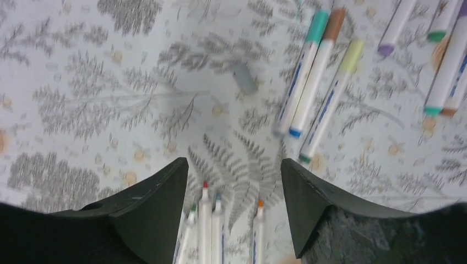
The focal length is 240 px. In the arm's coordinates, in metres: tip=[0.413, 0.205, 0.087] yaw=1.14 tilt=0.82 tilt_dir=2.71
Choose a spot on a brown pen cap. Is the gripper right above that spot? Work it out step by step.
Brown pen cap: pixel (337, 15)
Going straight down, the gripper lands at: (235, 148)
Offset right in the image: about 0.094 m
Offset up in the image: about 0.121 m
Image right, in the arm's axes = (cos(yaw), sin(yaw)) = (cos(1.14), sin(1.14)) = (0.418, 0.909)
Image up, in the arm's axes = (-sin(yaw), cos(yaw)) = (-0.909, 0.418)
Move = offset right * image right + offset up * image up = 0.094 * (0.418, 0.909) + 0.121 * (-0.909, 0.418) = (-0.071, 0.136) m
Target = tip + move = (0.413, 0.205) + (-0.071, 0.136) = (0.342, 0.341) m
Distance to move = sqrt((-0.071)^2 + 0.136^2) = 0.153 m
Lined up (within 0.02 m)? 0.153 >= 0.02, so no
